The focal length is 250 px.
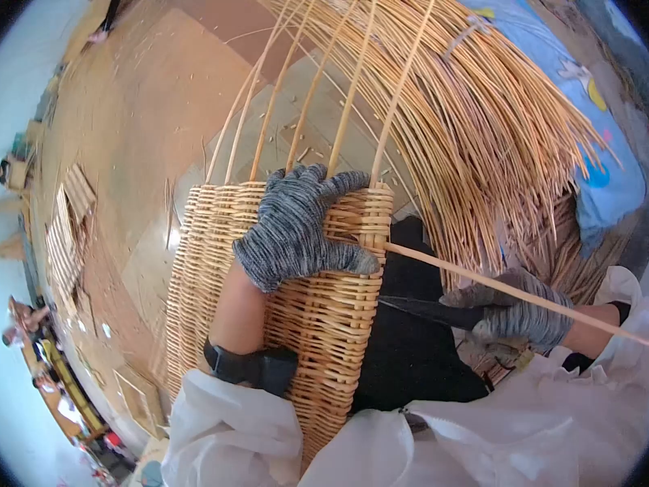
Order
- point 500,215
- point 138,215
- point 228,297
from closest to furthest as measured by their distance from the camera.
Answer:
1. point 228,297
2. point 500,215
3. point 138,215

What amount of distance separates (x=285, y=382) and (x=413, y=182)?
1.901 ft

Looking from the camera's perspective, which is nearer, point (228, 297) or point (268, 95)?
point (228, 297)

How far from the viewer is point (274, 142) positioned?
2.297 feet

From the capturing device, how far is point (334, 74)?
0.638 m

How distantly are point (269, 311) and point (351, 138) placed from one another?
22.48 inches

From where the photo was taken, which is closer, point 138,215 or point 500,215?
point 500,215

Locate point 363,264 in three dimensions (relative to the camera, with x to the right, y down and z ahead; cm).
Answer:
(3.4, 1.8, 21.1)

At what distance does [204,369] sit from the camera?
224 mm

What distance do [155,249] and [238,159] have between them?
525mm

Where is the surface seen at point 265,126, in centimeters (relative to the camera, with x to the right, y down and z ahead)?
(-8.0, -16.0, 30.9)

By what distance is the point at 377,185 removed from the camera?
23.1cm

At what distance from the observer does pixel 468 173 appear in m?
0.557

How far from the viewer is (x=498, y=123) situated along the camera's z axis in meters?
0.494

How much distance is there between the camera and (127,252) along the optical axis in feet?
3.003

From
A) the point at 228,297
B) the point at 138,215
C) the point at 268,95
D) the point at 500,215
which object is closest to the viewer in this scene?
the point at 228,297

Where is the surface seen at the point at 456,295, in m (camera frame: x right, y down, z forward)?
(0.118, 0.046, 0.198)

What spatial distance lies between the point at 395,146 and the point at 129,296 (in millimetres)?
1307

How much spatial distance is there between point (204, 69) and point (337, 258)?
0.961m

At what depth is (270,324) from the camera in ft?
0.905

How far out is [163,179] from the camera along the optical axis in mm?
806

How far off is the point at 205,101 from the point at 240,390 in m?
0.916
